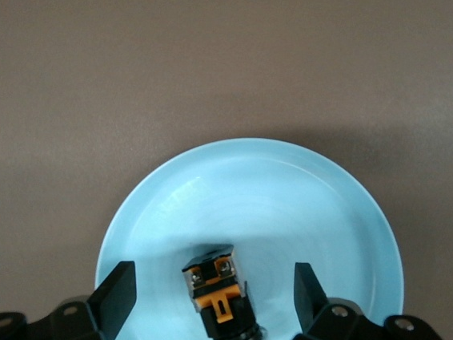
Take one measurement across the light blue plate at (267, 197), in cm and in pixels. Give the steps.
Real size ≈ 17.6 cm
Edges: (101, 249), (395, 242)
Apparent size = √((395 - 101)² + (249 - 242)²) = 294 px
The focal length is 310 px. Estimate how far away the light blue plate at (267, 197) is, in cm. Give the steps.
Distance = focal length × real size / apparent size = 310 × 17.6 / 294 = 18.6 cm
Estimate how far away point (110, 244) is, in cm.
18.7
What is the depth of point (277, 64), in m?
0.200
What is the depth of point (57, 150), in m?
0.201
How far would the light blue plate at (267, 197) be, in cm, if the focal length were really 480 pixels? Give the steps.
Distance = focal length × real size / apparent size = 480 × 17.6 / 294 = 28.7 cm
